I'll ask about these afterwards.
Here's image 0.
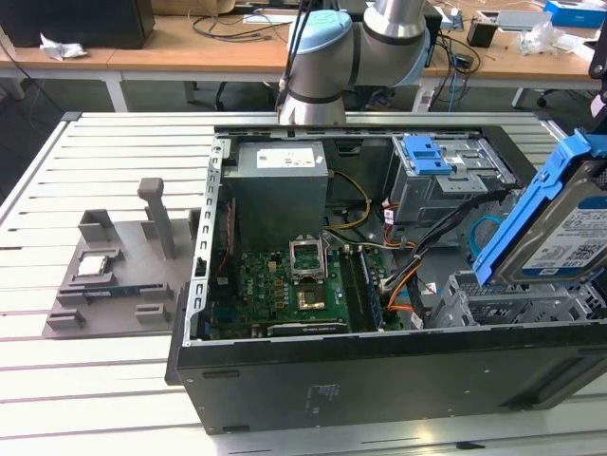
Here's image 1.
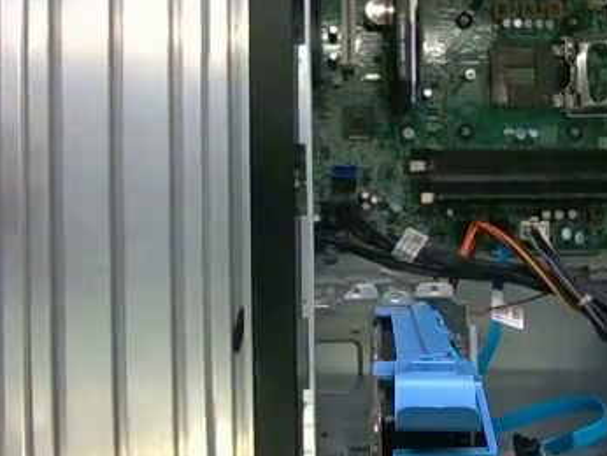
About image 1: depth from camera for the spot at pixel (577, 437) 11.2 inches.
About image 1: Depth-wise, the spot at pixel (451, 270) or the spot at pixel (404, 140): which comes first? The spot at pixel (451, 270).
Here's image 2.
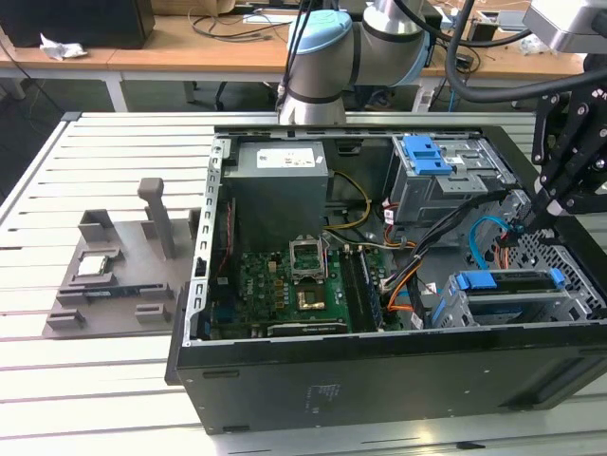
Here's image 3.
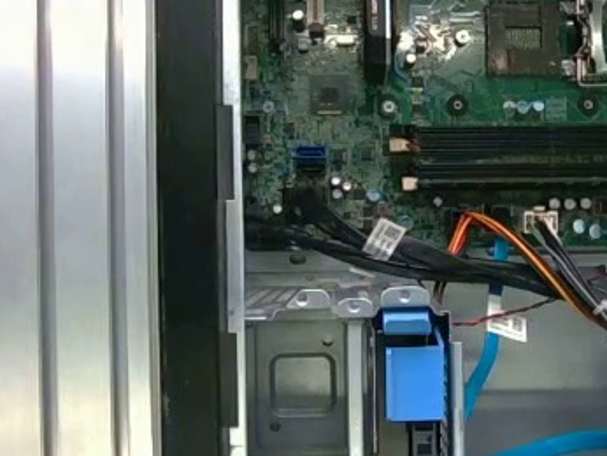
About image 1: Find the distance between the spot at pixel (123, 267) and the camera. 19.2 inches.
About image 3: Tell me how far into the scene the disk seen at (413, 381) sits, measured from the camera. 9.6 inches.
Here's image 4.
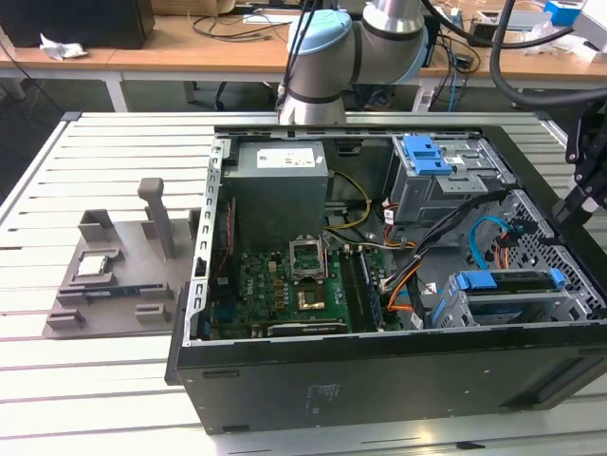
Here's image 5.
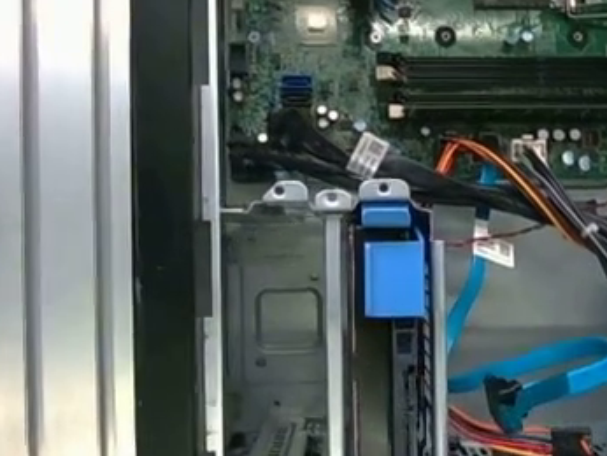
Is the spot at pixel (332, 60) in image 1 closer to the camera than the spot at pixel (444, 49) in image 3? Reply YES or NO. NO.
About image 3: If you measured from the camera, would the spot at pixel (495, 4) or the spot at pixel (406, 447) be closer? The spot at pixel (406, 447).
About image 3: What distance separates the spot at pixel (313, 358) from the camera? 15.8 inches.
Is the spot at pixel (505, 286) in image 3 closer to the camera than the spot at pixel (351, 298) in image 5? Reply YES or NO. NO.
